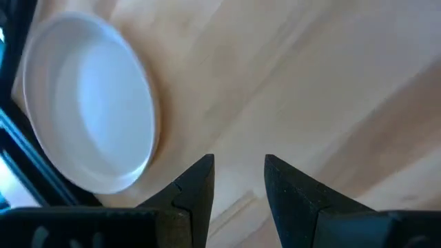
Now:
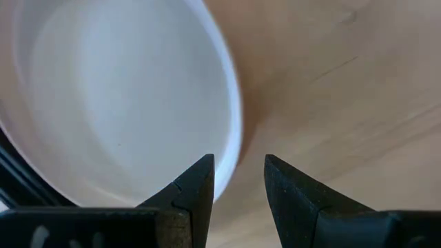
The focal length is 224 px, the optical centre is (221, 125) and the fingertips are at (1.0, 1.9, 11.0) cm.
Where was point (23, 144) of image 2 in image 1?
[45, 144]
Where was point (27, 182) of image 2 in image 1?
[44, 169]
